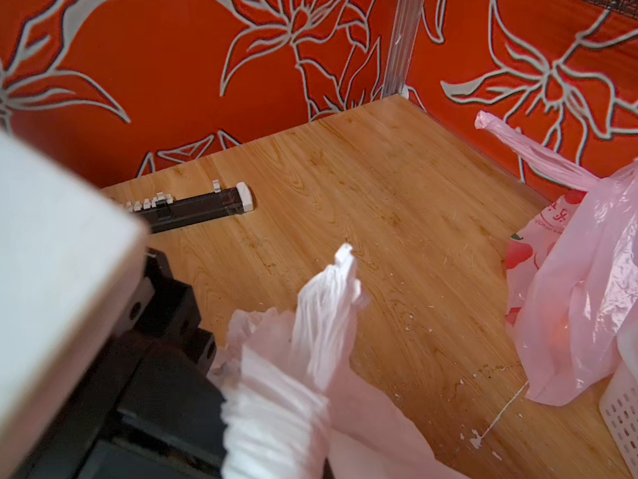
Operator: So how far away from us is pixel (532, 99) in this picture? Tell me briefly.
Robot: It's roughly 24.1 inches from the lens.
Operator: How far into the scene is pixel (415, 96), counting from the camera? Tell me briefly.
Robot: Looks like 32.4 inches.
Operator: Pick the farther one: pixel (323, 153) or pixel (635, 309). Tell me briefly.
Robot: pixel (323, 153)
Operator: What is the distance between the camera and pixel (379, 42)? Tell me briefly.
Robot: Looks like 30.4 inches.
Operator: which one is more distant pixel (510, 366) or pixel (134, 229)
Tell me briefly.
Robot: Pixel (510, 366) is farther.
